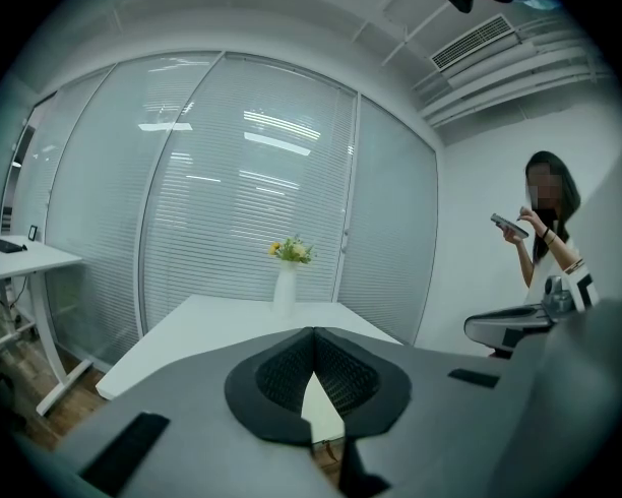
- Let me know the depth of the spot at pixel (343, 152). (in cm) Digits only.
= 86.1
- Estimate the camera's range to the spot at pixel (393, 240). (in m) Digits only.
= 1.030
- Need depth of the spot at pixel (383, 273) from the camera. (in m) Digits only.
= 1.002
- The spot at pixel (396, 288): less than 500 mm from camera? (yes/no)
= No.
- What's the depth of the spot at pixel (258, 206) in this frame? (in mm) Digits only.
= 708
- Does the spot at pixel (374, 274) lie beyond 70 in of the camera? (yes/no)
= No.
